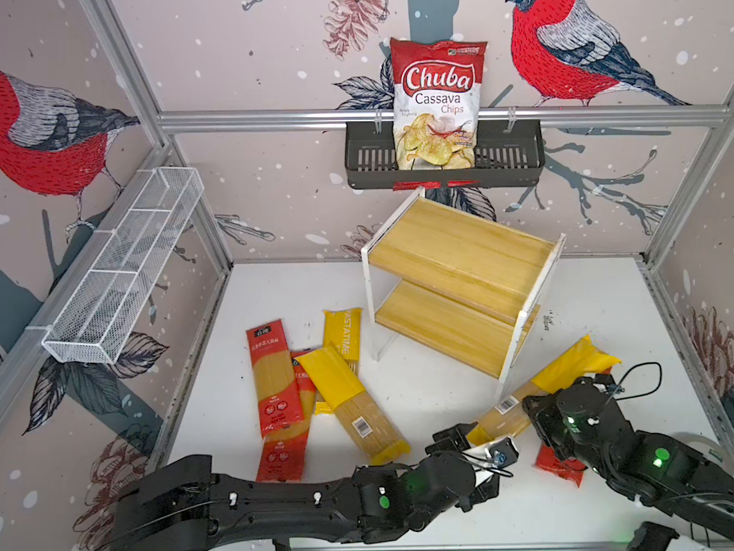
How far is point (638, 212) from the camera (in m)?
1.176
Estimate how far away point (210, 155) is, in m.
1.026
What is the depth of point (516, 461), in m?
0.614
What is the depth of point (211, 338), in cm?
107.9
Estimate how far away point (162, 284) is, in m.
1.007
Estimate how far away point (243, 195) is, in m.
1.124
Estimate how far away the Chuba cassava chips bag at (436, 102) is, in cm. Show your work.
Real size: about 17.1 cm
Edges: (393, 102), (480, 102)
Apparent size = 480 - 393 = 87 px
Focal length: about 450 px
Distance = focal length * real size / apparent size = 450 * 17.1 / 87 = 88.4 cm
